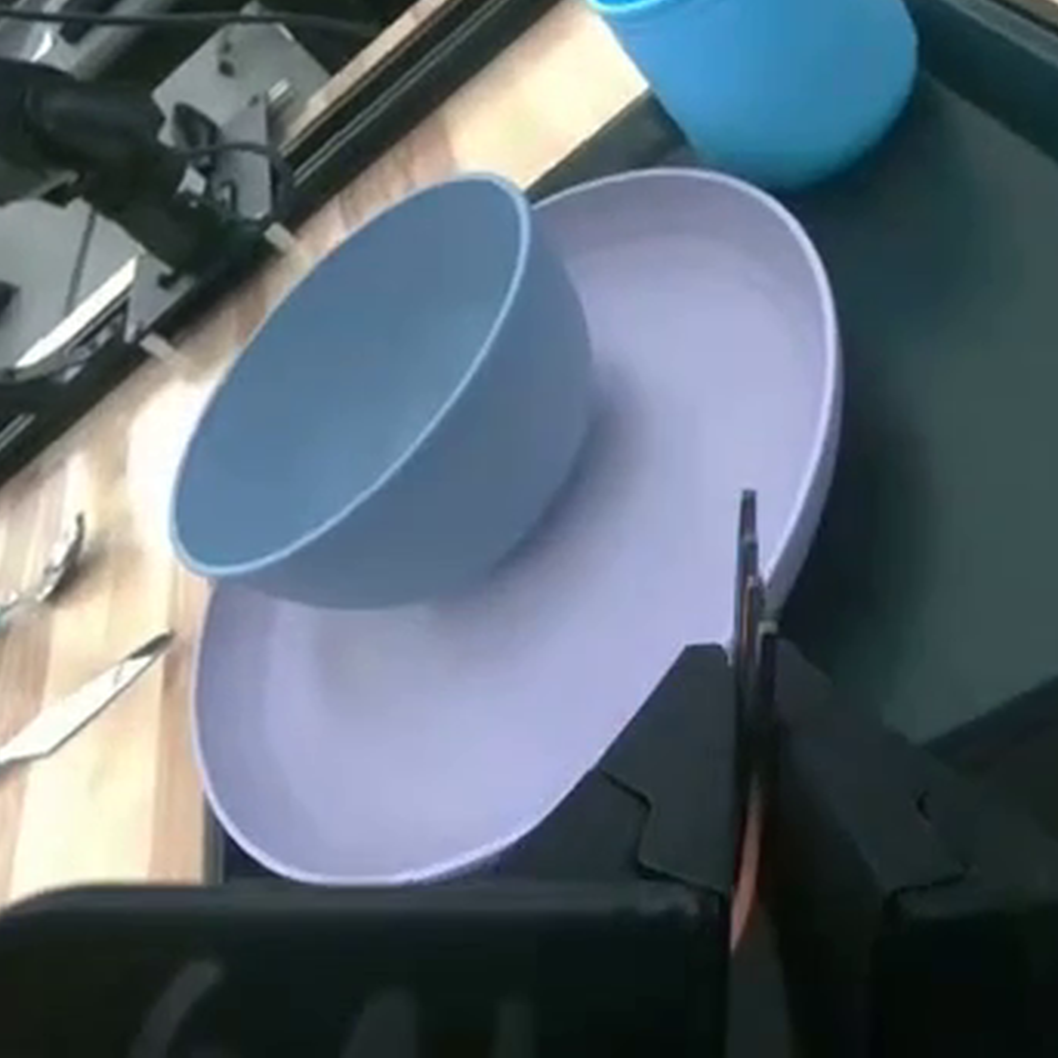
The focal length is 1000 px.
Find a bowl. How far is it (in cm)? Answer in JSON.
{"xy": [399, 504], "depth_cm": 25.3}
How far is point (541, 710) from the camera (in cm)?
28.5
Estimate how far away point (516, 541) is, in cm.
29.6
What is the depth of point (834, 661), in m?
0.250
